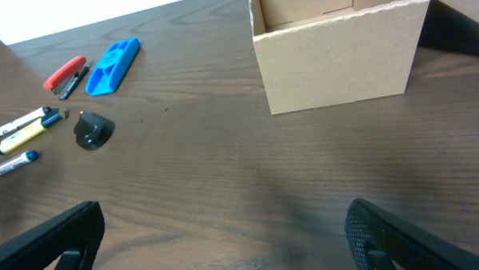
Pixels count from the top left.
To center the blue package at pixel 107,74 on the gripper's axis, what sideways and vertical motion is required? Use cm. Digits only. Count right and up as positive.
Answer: (-19.8, -3.4)
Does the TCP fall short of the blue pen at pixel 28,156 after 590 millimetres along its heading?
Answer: no
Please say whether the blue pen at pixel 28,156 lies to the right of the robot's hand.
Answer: no
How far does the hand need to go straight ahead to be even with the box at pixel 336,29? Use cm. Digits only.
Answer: 14.4
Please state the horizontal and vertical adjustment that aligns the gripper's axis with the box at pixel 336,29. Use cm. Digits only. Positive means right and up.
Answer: (9.0, 5.5)
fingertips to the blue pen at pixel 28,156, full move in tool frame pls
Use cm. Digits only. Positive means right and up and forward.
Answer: (-28.5, -12.7, 24.8)
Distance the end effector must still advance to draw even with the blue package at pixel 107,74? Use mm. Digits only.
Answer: 366
